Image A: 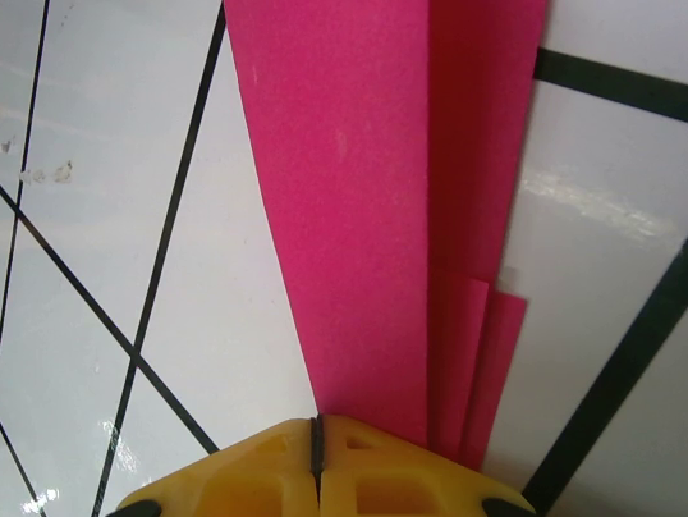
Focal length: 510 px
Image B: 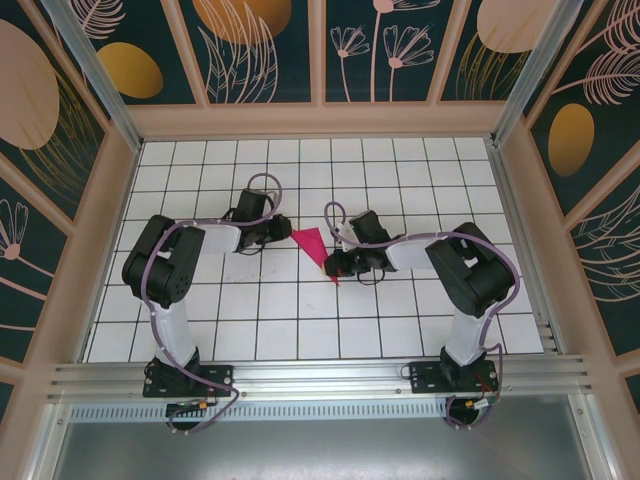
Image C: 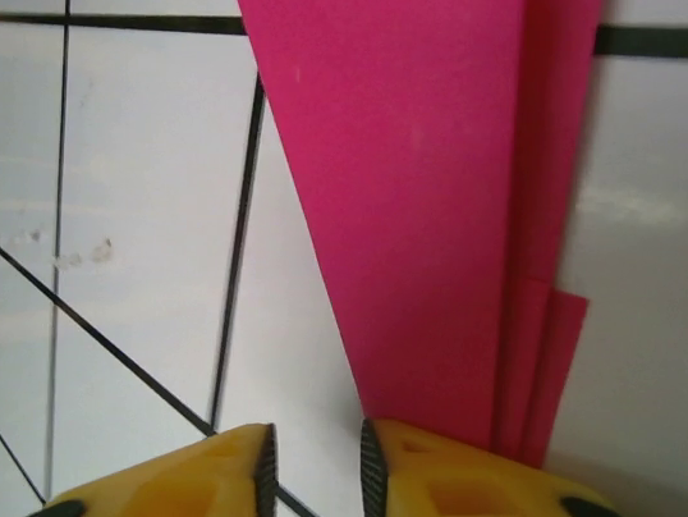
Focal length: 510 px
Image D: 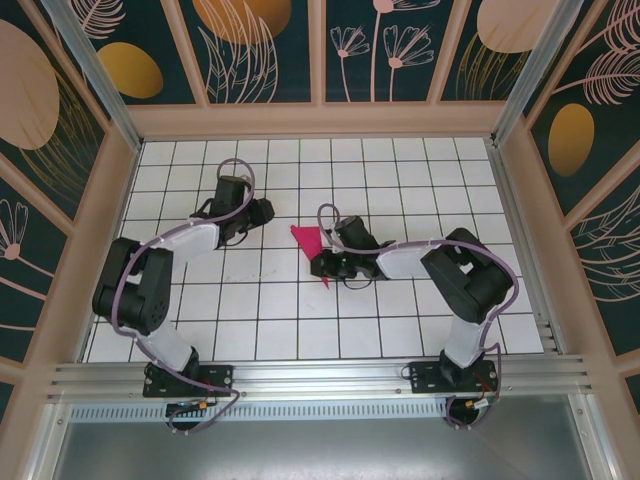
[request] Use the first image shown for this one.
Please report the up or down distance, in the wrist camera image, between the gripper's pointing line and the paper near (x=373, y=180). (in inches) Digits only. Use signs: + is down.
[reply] -1.9
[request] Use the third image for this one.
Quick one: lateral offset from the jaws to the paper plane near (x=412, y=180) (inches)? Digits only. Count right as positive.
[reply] 0.6
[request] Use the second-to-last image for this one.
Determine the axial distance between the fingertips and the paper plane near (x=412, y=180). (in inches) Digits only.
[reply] 0.4
